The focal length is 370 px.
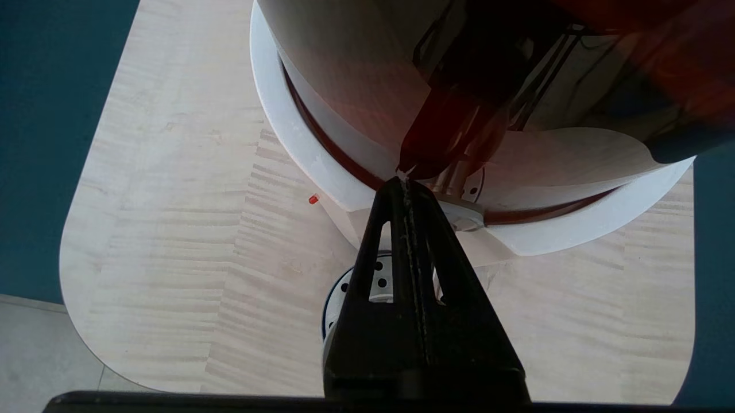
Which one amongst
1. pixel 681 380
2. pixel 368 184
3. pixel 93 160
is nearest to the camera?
pixel 368 184

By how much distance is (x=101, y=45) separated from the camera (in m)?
0.457

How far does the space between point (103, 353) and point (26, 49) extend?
41.0cm

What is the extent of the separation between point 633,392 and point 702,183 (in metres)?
0.227

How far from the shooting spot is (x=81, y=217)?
1.298ft

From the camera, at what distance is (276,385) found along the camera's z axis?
0.355 metres

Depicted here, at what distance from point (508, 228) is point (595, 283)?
0.288 m

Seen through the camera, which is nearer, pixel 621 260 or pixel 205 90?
pixel 621 260

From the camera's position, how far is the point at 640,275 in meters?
0.362

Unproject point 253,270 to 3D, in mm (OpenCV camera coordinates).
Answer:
(-118, 64, 381)

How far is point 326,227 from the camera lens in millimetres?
390

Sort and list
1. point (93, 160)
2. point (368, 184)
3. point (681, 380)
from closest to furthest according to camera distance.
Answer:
point (368, 184)
point (681, 380)
point (93, 160)

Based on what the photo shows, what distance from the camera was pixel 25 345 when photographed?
1137mm

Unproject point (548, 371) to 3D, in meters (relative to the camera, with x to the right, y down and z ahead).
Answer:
(0.174, 0.156, 0.347)

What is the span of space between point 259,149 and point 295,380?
0.800 ft

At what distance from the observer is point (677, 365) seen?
1.131 ft

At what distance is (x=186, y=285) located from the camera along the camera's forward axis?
14.93 inches

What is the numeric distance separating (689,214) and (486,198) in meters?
0.378

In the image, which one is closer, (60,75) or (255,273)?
(255,273)

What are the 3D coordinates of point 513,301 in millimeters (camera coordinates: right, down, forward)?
(145, 91, 361)

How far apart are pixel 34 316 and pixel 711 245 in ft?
5.349

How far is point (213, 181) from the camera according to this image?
0.402 meters

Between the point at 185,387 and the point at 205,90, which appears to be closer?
the point at 185,387
